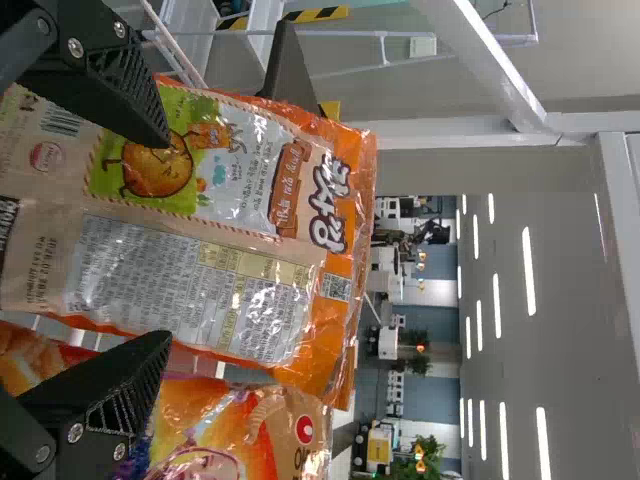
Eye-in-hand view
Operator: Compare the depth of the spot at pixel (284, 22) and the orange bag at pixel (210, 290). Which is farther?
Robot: The spot at pixel (284, 22) is the more distant one.
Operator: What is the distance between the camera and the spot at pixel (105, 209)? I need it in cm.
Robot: Somewhere near 17.8 centimetres.
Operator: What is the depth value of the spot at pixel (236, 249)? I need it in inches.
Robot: About 7.5 inches from the camera.
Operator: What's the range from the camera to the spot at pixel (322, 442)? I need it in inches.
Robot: It's roughly 8.9 inches from the lens.
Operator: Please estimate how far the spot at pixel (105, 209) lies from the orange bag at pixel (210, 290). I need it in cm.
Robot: Roughly 6.0 centimetres in a straight line.
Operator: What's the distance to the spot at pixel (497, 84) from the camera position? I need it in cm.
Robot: That's 22.1 centimetres.
